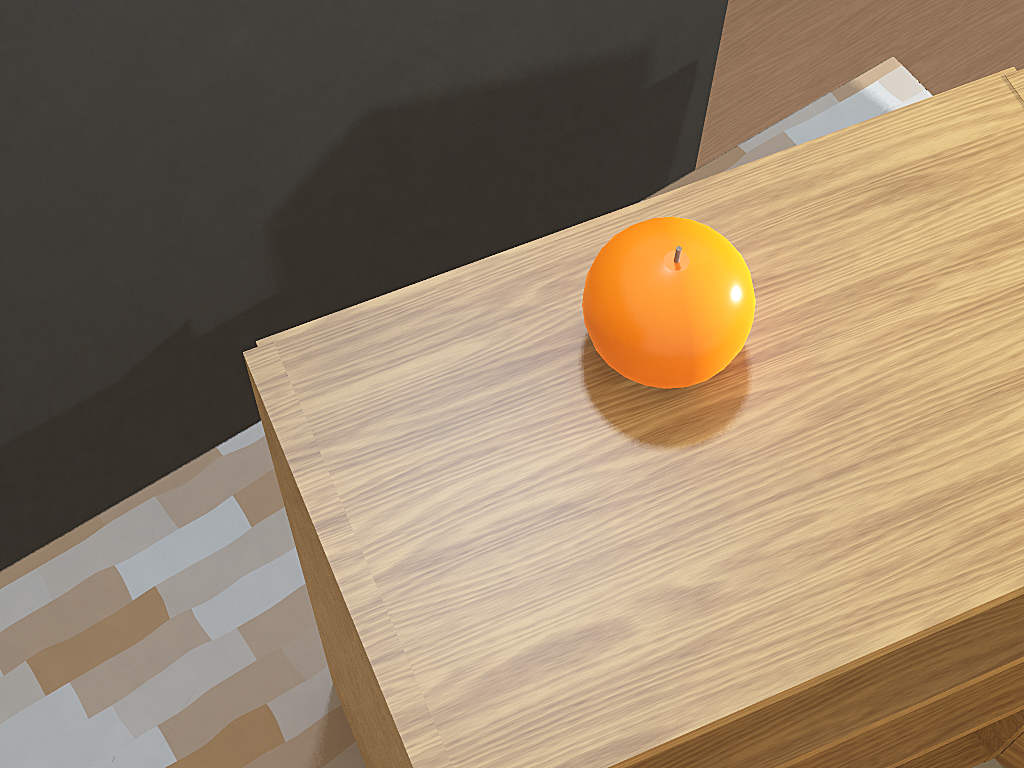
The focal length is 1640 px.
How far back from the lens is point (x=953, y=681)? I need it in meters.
~0.88m
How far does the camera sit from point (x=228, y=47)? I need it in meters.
~1.32m
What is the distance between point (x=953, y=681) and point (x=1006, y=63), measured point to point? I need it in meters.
~1.78m
